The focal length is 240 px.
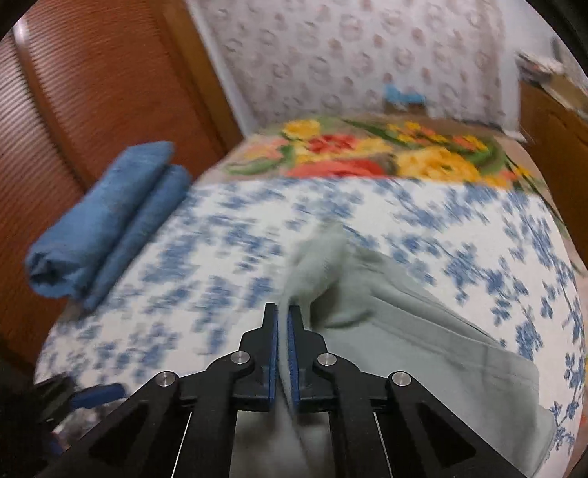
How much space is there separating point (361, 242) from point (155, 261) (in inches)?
9.75

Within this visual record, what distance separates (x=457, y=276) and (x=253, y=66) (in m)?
2.143

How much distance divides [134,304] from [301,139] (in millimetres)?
1044

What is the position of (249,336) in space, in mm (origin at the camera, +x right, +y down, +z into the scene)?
(-18, 39, 90)

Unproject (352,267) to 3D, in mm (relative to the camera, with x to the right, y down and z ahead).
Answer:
(44, 21, 178)

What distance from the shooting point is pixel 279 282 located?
0.668 feet

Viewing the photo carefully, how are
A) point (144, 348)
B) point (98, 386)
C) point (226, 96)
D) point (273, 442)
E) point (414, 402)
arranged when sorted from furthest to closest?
1. point (226, 96)
2. point (144, 348)
3. point (98, 386)
4. point (273, 442)
5. point (414, 402)

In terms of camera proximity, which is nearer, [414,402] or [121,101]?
[414,402]

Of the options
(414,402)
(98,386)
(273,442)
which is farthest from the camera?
(98,386)

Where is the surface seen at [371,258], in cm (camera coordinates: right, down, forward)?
(6.1, 1.5, 18.4)

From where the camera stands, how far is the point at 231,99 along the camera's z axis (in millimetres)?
1919

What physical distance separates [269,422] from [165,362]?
0.113 meters

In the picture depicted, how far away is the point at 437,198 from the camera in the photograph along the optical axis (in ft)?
0.723

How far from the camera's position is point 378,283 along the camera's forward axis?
17.0 centimetres

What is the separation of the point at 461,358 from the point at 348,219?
16.2 cm

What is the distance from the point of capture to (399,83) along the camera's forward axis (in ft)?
4.539

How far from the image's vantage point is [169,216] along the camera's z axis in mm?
333

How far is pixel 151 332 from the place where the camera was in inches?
7.79

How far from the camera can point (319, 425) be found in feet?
0.348

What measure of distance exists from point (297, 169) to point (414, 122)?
666 mm

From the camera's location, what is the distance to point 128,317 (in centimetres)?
22.1

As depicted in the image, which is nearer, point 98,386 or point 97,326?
point 98,386
